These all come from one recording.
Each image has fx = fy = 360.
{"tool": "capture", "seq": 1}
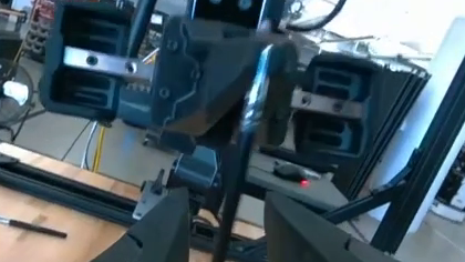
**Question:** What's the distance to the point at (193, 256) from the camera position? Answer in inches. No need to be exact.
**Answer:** 23 inches

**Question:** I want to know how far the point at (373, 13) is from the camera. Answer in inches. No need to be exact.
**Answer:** 173 inches

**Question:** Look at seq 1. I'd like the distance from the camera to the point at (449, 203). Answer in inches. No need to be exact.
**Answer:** 201 inches

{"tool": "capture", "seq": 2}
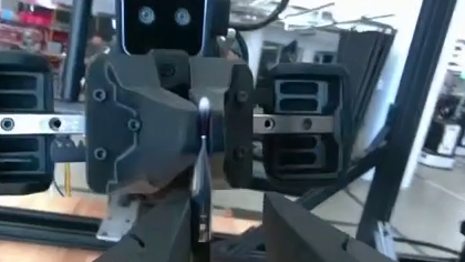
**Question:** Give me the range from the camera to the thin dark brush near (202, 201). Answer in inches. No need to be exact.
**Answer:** 4 inches

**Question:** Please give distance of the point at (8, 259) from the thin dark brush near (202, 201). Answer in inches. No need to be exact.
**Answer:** 19 inches

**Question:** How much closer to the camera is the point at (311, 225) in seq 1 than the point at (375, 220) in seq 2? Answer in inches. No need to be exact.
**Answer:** 20 inches

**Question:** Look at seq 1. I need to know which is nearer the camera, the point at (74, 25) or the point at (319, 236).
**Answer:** the point at (319, 236)

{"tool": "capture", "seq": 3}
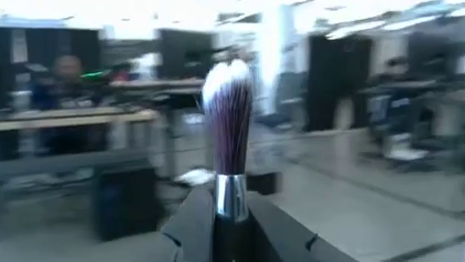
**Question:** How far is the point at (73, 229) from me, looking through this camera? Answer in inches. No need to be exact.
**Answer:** 98 inches

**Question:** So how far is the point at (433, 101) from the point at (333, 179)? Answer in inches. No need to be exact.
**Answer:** 61 inches

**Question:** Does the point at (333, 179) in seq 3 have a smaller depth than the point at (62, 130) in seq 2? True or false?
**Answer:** false

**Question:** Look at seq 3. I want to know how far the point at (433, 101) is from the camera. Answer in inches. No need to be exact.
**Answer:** 165 inches

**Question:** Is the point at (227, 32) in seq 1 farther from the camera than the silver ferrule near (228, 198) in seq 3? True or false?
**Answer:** true

